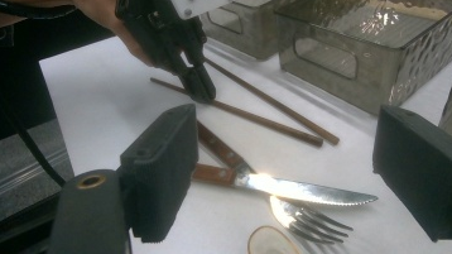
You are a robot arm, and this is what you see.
Tell me if the fork at column 307, row 223 is wider than 5cm. Return a boolean.
false
How much distance separates the camera from the fork at column 307, row 223? Tell me briefly.
That's 19.3cm.
Let me know the depth of the knife. Tell me briefly.
It's roughly 22.3cm from the lens.
